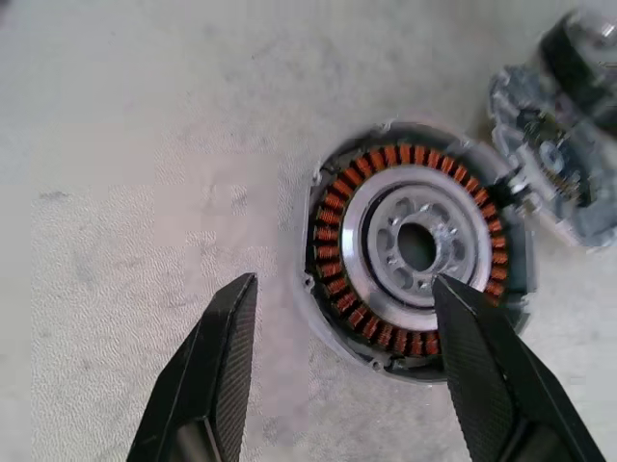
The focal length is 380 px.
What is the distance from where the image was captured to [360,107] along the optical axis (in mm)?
169

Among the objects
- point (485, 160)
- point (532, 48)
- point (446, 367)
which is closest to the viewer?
point (446, 367)

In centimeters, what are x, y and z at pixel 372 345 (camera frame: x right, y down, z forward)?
(2.4, 4.0, 13.1)

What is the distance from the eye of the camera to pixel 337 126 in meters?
0.16

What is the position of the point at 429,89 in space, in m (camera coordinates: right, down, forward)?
(0.061, -0.068, 0.184)

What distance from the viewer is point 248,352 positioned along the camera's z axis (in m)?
0.09

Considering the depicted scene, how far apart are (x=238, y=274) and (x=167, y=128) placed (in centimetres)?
6.0

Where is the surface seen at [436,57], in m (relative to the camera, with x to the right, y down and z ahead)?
(0.067, -0.087, 0.191)

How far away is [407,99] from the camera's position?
0.585 ft

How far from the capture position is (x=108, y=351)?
0.386ft

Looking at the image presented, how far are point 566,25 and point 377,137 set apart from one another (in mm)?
129

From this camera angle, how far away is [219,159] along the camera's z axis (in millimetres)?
143

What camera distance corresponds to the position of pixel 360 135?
0.499 ft

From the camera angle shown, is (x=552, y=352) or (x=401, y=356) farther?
(x=552, y=352)

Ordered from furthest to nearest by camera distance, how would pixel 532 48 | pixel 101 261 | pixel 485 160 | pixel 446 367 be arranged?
pixel 532 48, pixel 485 160, pixel 101 261, pixel 446 367

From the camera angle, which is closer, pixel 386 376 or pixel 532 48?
pixel 386 376

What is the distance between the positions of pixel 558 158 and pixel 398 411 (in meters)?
0.13

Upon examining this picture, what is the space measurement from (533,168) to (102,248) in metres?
0.17

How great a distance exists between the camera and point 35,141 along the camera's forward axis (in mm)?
126

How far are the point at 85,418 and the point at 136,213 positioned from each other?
0.212 ft

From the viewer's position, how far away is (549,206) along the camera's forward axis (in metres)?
0.16

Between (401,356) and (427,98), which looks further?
(427,98)

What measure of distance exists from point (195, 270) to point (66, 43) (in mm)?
96
